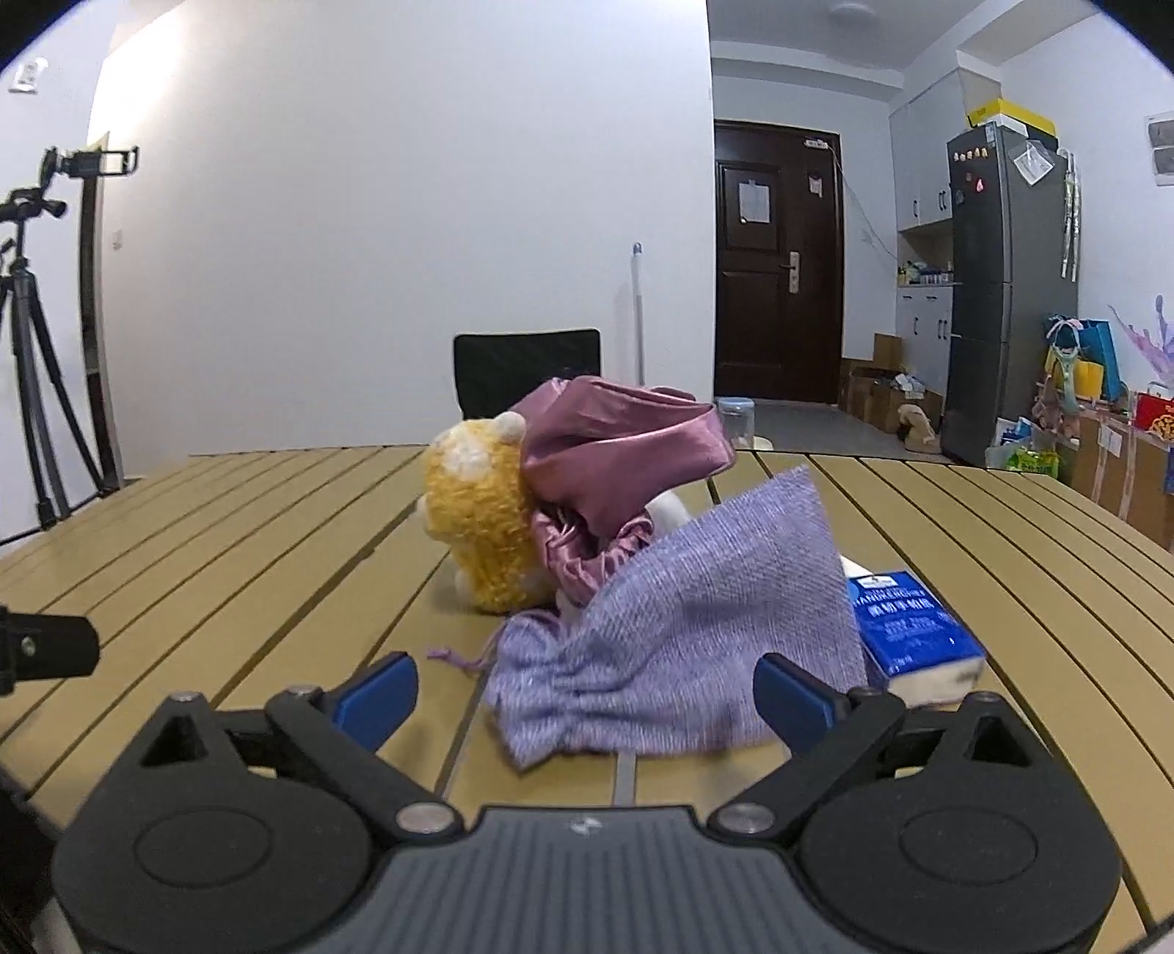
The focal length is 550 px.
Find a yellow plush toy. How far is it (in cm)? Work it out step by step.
Pixel: (480, 529)
Edges: (424, 527), (530, 509)
Span in pixels = sqrt((530 - 424)^2 + (527 - 509)^2) = 108 px
Real span: about 4.6 cm
Depth = focal length * real span / span in pixels = 550 * 4.6 / 108 = 23.4 cm
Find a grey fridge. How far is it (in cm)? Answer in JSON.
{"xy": [1009, 294], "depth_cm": 179.4}
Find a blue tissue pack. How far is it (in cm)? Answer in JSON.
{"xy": [910, 632], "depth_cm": 19.9}
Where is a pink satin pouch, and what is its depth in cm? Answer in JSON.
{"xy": [624, 441], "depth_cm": 19.2}
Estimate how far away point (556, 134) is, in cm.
141.8
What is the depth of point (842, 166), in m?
3.106
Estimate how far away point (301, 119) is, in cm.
139.2
